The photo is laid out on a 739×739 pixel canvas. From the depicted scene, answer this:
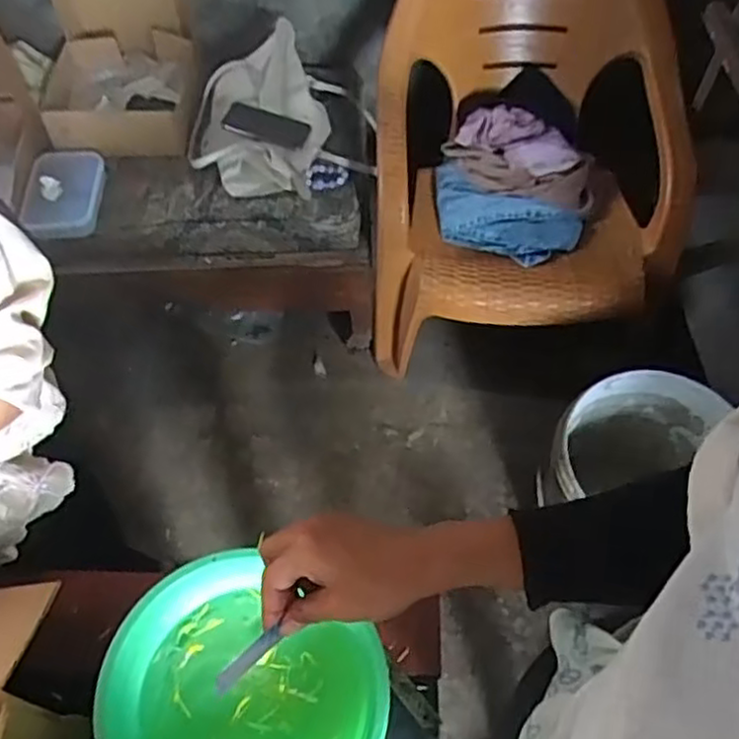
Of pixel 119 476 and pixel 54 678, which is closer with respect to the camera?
pixel 54 678

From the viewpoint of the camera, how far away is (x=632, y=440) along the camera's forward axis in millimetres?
1359

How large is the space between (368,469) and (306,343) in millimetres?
328

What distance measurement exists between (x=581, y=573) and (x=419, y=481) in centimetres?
99.4

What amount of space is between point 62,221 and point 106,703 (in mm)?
973

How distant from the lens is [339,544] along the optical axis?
1.447ft

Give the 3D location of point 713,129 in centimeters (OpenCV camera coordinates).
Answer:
(62.2, -43.0, 130.6)

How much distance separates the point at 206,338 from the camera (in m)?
1.622

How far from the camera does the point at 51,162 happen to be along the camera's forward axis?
1.319m

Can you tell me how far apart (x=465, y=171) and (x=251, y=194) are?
42.9 cm

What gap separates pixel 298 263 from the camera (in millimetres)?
1352

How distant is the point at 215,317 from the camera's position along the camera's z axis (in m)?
1.596

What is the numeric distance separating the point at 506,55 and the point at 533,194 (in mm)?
290

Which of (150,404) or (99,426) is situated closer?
(99,426)

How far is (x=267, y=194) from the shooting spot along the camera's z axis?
1351 mm

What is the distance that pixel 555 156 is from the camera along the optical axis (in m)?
1.417

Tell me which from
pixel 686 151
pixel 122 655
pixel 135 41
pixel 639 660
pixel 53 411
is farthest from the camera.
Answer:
pixel 135 41

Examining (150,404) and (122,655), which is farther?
(150,404)

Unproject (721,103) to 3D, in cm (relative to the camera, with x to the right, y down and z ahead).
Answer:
(62.2, -46.8, 128.2)

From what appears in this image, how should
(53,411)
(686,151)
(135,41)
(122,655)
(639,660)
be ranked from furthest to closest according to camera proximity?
(135,41)
(686,151)
(53,411)
(122,655)
(639,660)

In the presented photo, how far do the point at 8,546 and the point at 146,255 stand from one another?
2.558 ft

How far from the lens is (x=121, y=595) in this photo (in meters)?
0.679

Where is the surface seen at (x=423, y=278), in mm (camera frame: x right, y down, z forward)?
(101, -170, 1336)
